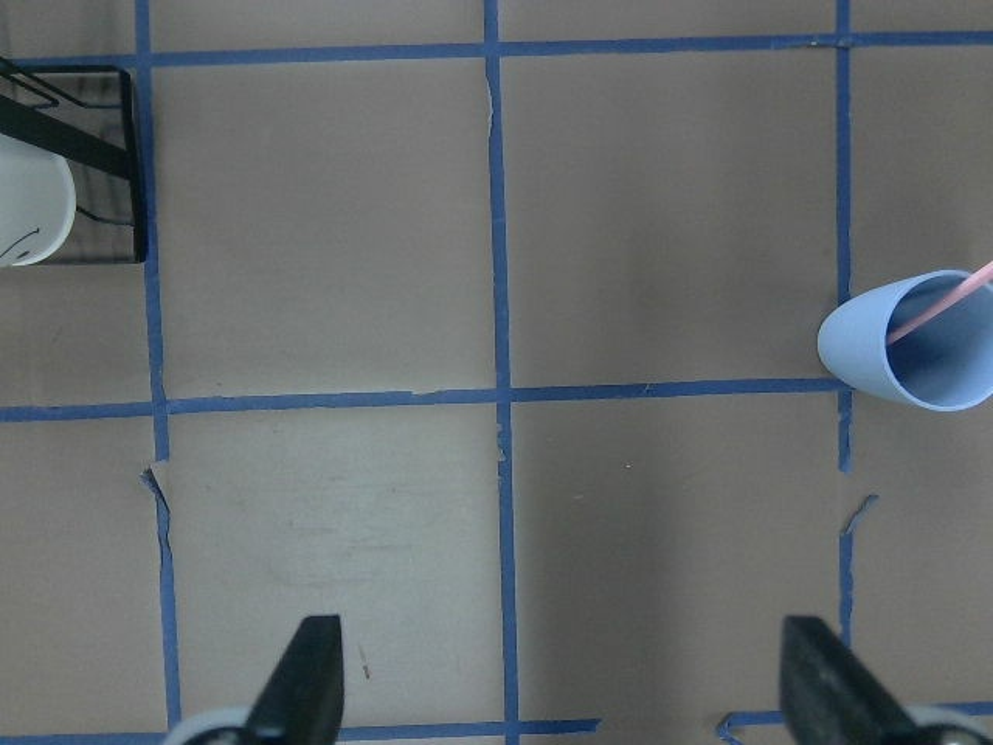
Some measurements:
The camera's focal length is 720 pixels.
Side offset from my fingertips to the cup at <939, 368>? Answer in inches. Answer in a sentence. The left/right gap between the gripper fingers and the cup at <939, 368> measures 10.3 in right.
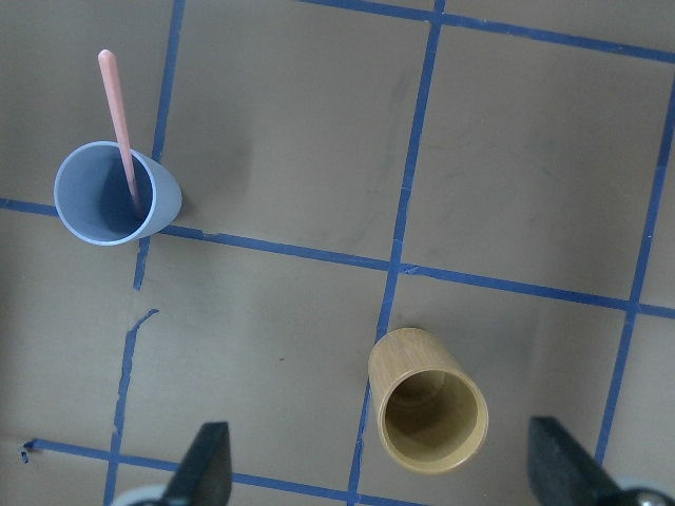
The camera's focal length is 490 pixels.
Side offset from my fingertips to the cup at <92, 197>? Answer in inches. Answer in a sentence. The left/right gap between the gripper fingers and the cup at <92, 197> measures 8.8 in left.
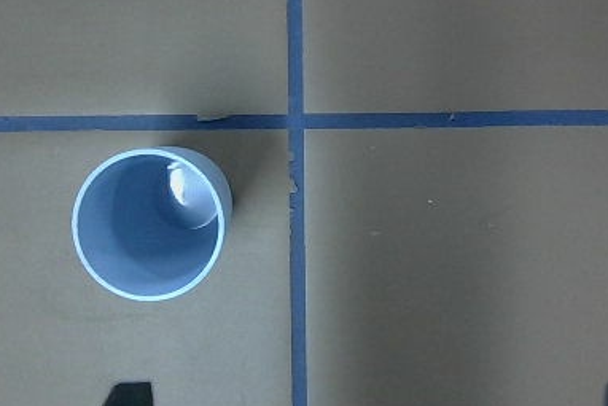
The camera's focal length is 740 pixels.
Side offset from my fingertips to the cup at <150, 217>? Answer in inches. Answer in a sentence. The left/right gap between the gripper fingers and the cup at <150, 217> measures 4.8 in left.
